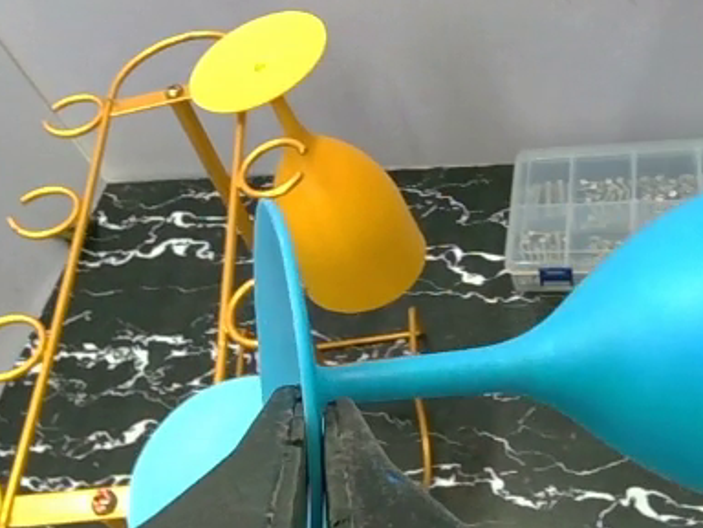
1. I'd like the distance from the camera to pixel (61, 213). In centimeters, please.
89.3cm
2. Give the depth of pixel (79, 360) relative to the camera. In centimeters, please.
77.8cm
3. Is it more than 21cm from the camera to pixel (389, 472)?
nope
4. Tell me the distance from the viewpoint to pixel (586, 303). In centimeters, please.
16.5cm
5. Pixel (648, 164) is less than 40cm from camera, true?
nope
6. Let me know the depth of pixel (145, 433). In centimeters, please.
69.8cm
